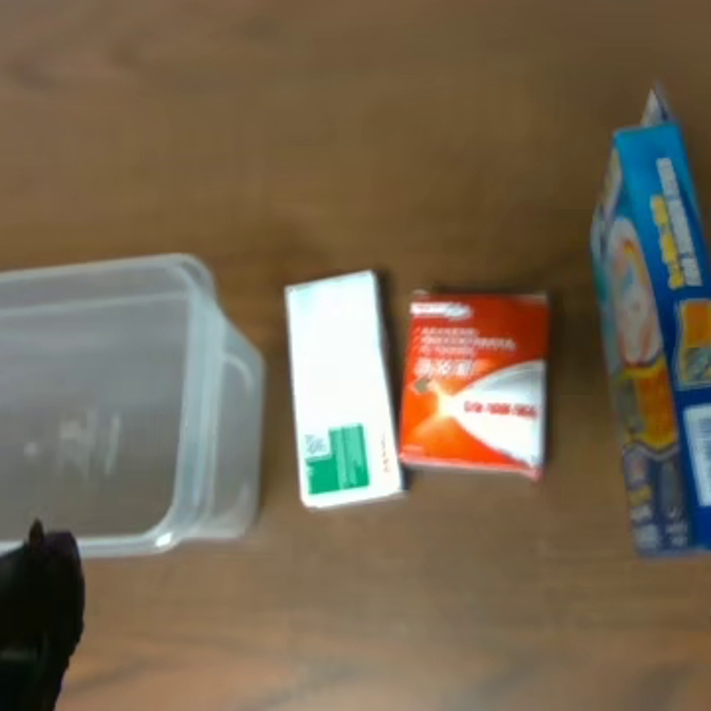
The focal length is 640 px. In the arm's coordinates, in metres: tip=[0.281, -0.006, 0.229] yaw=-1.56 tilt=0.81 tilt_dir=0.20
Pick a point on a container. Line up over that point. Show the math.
Container: pixel (40, 394)
Where the gripper would land: (493, 591)
Offset right in the image ≈ -0.275 m
Offset up in the image ≈ 0.114 m
Image right, in the arm's axes = (cos(yaw), sin(yaw)) = (cos(-1.56), sin(-1.56)) = (0.011, -1.000)
Image up, in the arm's axes = (-sin(yaw), cos(yaw)) = (1.000, 0.011)
Move = offset right × image right + offset up × image up = -0.275 × (0.011, -1.000) + 0.114 × (1.000, 0.011) = (0.111, 0.276) m
Target = tip + move = (0.281, -0.006) + (0.111, 0.276) = (0.392, 0.270) m
Length of the move = √(0.111² + 0.276²) = 0.297 m
Lined up before moving (within 0.02 m)? 0.297 ≥ 0.02, so no
